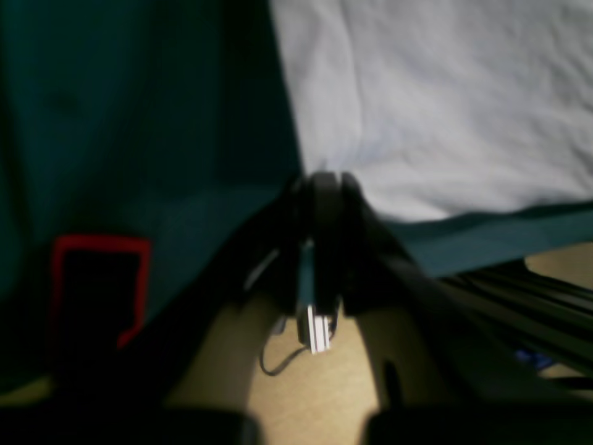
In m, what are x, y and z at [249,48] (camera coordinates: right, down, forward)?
(-0.018, -0.067, 0.132)

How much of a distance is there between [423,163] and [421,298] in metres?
0.120

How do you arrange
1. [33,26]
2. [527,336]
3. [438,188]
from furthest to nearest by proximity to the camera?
[527,336] → [438,188] → [33,26]

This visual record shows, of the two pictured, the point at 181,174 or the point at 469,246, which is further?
the point at 469,246

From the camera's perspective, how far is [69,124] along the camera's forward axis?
0.115 meters

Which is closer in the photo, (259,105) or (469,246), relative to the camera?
(259,105)

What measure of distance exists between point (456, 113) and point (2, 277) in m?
0.201

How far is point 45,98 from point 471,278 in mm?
429

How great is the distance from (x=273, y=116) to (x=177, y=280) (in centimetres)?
7.6

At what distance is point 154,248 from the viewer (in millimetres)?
131

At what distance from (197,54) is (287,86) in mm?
35

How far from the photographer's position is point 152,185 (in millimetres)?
128

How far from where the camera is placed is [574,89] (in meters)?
0.192

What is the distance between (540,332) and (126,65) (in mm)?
416

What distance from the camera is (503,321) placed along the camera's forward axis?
36.8cm

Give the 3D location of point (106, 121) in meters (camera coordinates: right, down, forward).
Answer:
(-0.064, -0.034, 0.119)

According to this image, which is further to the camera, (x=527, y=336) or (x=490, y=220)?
(x=527, y=336)

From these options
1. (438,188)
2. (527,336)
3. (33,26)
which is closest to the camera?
(33,26)

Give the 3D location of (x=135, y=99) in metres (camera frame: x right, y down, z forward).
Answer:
(-0.056, -0.043, 0.121)

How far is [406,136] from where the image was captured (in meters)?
0.161

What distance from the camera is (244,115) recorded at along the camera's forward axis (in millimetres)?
136

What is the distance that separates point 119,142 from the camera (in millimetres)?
122

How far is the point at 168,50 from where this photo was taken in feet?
0.401
